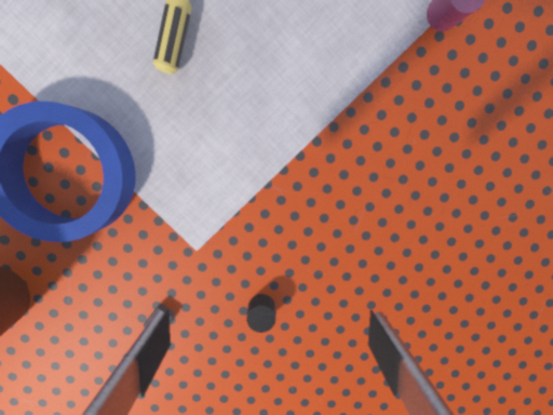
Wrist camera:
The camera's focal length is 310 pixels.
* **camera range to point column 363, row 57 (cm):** 24.5
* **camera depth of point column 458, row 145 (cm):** 25.9
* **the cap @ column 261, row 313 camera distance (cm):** 25.3
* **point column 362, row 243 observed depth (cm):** 26.9
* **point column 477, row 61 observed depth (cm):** 24.9
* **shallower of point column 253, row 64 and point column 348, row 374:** point column 253, row 64
